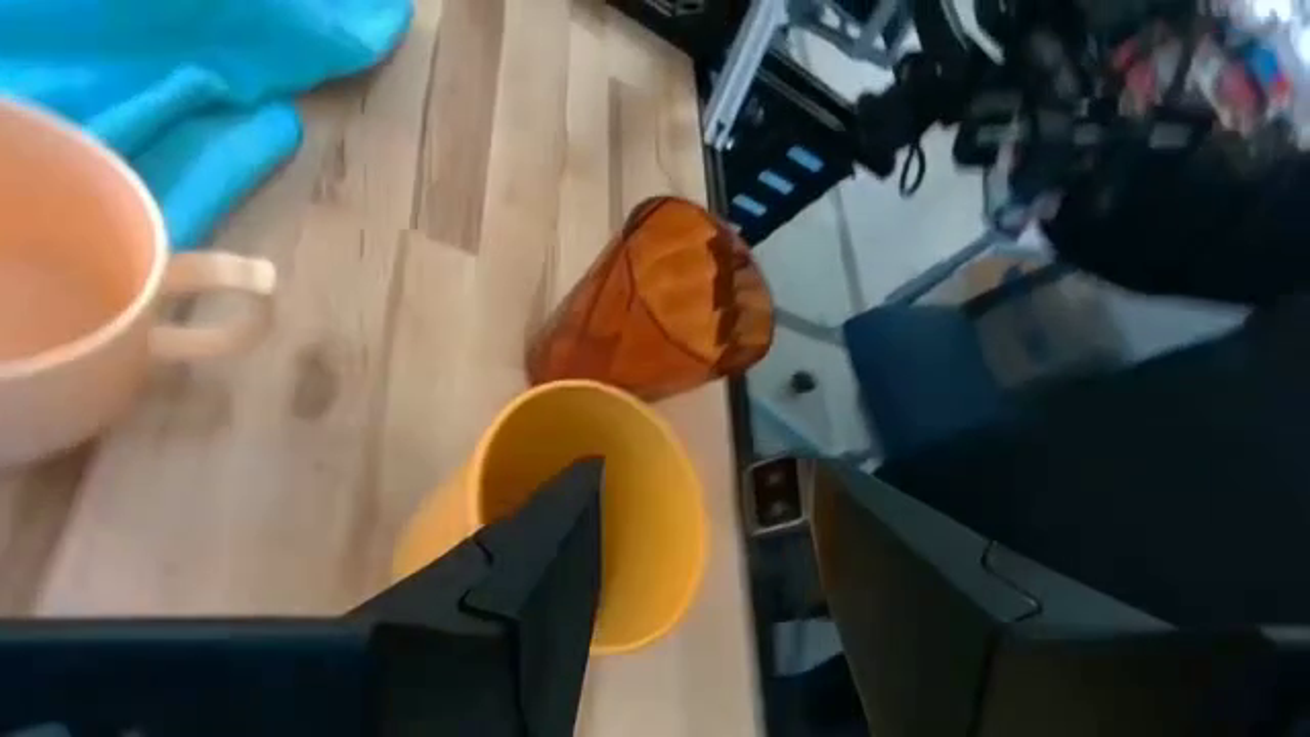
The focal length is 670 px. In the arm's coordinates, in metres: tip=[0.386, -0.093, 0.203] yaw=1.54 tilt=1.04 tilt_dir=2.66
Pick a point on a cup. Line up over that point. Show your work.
Cup: at (89, 269)
Where the gripper would land: (355, 653)
Offset right in the image: about -0.125 m
Offset up in the image: about 0.111 m
Image right, in the arm's axes = (cos(yaw), sin(yaw)) = (cos(1.54), sin(1.54)) = (0.031, 1.000)
Image up, in the arm's axes = (-sin(yaw), cos(yaw)) = (-1.000, 0.031)
Move = offset right * image right + offset up * image up = -0.125 * (0.031, 1.000) + 0.111 * (-1.000, 0.031) = (-0.115, -0.122) m
Target = tip + move = (0.386, -0.093) + (-0.115, -0.122) = (0.271, -0.215) m
Length of the move = sqrt((-0.115)^2 + (-0.122)^2) = 0.168 m
Lined up to begin with (within 0.02 m)? 0.168 >= 0.02, so no
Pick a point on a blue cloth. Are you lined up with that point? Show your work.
Blue cloth: at (175, 74)
Where the gripper would land: (355, 653)
Offset right in the image: about -0.136 m
Offset up in the image: about 0.224 m
Image right, in the arm's axes = (cos(yaw), sin(yaw)) = (cos(1.54), sin(1.54)) = (0.031, 1.000)
Image up, in the arm's axes = (-sin(yaw), cos(yaw)) = (-1.000, 0.031)
Move = offset right * image right + offset up * image up = -0.136 * (0.031, 1.000) + 0.224 * (-1.000, 0.031) = (-0.228, -0.129) m
Target = tip + move = (0.386, -0.093) + (-0.228, -0.129) = (0.158, -0.222) m
Length of the move = sqrt((-0.228)^2 + (-0.129)^2) = 0.262 m
Lined up (within 0.02 m)? 0.262 >= 0.02, so no
